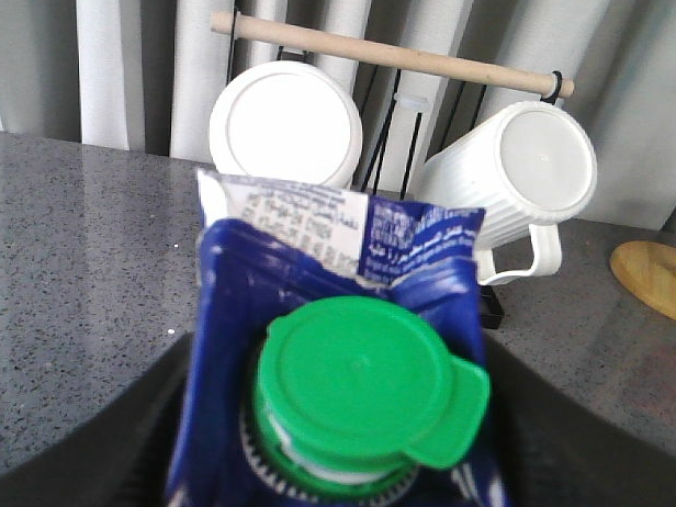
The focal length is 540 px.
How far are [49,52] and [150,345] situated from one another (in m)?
0.323

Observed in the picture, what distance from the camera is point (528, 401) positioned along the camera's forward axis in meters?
0.083

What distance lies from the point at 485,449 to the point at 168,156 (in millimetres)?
522

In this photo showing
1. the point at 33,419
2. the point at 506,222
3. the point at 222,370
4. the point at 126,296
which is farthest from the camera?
the point at 126,296

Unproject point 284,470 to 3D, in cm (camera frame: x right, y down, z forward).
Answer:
(-0.8, 3.1, 8.0)

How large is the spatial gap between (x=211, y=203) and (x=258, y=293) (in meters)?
0.021

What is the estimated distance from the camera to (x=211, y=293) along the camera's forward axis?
0.287 feet

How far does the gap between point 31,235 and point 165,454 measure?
0.376 metres

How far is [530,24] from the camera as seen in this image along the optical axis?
48.5 cm

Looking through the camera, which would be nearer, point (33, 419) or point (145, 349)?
point (33, 419)

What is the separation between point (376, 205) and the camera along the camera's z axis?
0.355ft

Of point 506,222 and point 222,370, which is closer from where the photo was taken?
point 222,370

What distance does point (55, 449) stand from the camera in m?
0.073

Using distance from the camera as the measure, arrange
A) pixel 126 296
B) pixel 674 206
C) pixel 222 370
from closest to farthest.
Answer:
pixel 222 370, pixel 126 296, pixel 674 206

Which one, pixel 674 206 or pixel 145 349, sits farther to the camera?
pixel 674 206

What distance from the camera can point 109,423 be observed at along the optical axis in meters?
0.078

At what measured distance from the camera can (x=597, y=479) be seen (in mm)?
67

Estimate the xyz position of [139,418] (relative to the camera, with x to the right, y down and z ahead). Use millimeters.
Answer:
(-28, 23, 79)

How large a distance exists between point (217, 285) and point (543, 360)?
359 millimetres

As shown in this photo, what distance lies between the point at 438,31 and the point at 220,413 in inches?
18.43

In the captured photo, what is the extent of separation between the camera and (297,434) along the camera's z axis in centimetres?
7.4

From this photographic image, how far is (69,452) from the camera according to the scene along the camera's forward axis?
7.2 cm

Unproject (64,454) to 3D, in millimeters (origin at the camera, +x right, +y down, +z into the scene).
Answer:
(-35, 26, 72)
